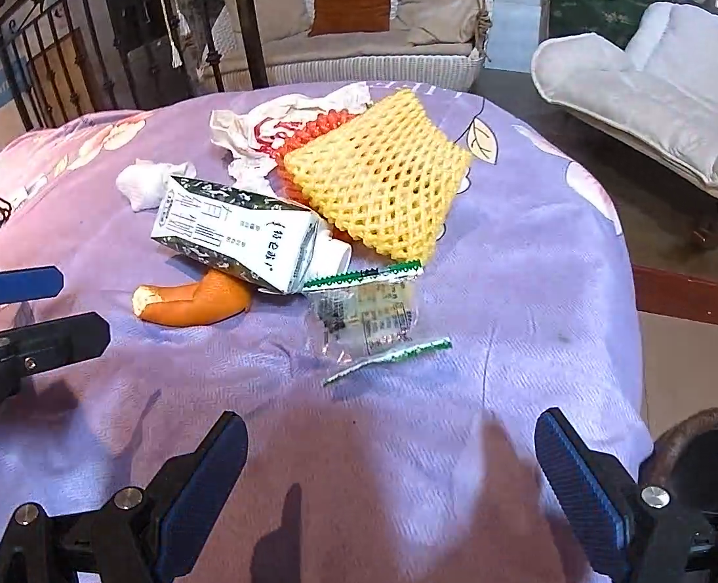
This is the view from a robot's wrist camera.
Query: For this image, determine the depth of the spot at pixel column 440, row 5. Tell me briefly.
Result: About 48.4 inches from the camera.
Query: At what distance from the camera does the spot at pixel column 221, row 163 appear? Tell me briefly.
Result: Maybe 14.0 inches.
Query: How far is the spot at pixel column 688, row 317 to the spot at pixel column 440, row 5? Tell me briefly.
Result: approx 54.1 inches
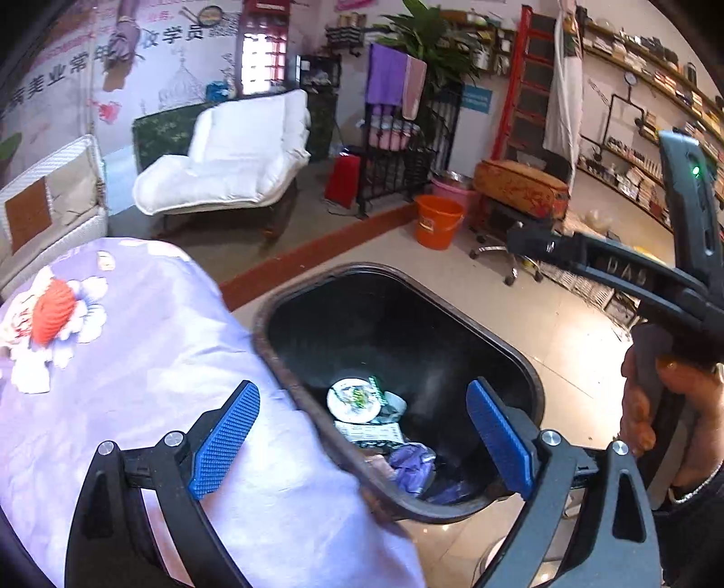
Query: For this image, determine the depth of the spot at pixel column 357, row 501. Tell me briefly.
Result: About 5.9 inches from the camera.
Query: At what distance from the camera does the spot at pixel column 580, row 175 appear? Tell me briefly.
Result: Maybe 48.5 inches.
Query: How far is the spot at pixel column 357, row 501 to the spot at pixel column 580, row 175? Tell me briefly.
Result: approx 79.3 inches
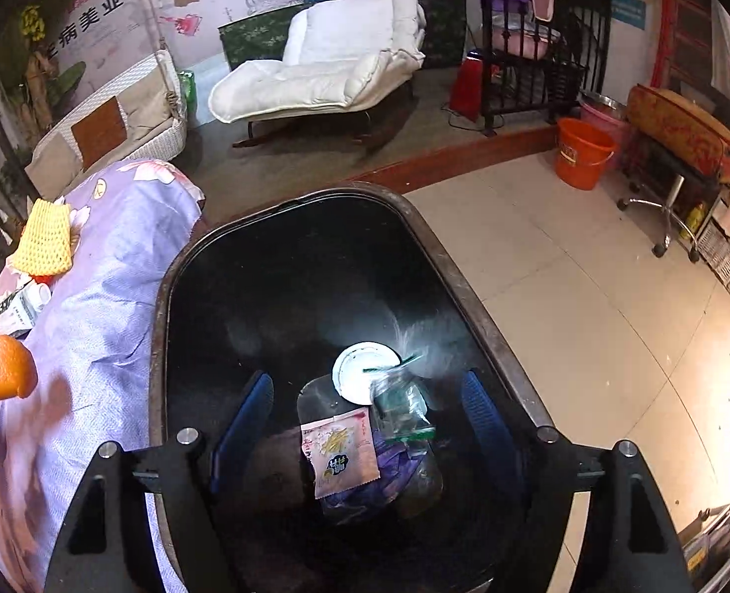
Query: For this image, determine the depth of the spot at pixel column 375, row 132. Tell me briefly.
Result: About 41.7 inches from the camera.
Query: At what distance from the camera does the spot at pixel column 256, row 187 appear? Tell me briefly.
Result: Maybe 42.7 inches.
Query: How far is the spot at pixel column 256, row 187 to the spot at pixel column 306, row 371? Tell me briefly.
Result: approx 36.0 inches
